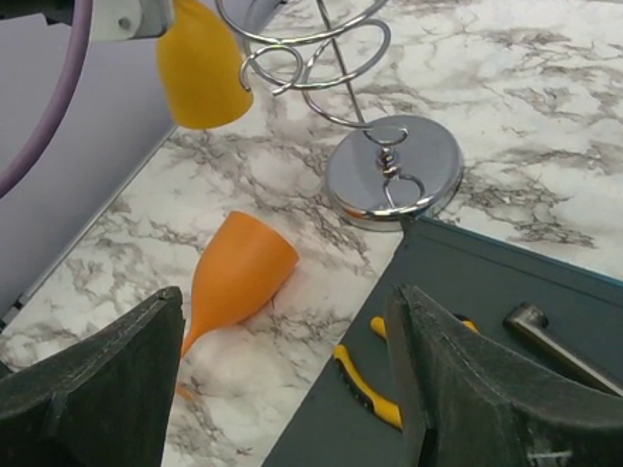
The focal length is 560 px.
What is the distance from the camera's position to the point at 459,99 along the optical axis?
2.070 ft

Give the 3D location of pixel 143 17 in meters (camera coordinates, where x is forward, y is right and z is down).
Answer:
(0.292, -0.089, -0.115)

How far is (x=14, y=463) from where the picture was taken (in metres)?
0.070

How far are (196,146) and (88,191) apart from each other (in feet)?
0.542

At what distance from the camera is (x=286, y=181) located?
0.647 metres

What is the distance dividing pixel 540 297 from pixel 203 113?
1.061ft

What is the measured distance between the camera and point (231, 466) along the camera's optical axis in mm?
476

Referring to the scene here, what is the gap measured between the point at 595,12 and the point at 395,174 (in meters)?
0.321

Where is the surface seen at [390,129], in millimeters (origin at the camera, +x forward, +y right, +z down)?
(610, 86, -114)

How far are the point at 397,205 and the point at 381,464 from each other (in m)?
0.249

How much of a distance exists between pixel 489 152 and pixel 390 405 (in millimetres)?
299

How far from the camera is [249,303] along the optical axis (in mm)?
517

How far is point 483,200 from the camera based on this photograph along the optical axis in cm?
54.4

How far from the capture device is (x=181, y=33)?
0.461 m

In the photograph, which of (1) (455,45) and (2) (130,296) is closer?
(2) (130,296)

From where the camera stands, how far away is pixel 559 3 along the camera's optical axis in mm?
667

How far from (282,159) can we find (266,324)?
0.219 metres

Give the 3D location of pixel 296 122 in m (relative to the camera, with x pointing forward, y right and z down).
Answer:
(0.700, -0.019, -0.140)

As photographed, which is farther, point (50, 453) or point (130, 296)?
point (130, 296)

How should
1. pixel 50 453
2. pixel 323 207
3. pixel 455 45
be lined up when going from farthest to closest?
pixel 455 45
pixel 323 207
pixel 50 453

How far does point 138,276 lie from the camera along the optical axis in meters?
0.640

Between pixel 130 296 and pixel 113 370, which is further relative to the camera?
pixel 130 296

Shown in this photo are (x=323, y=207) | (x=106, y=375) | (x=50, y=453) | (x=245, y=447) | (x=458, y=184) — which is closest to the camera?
(x=50, y=453)
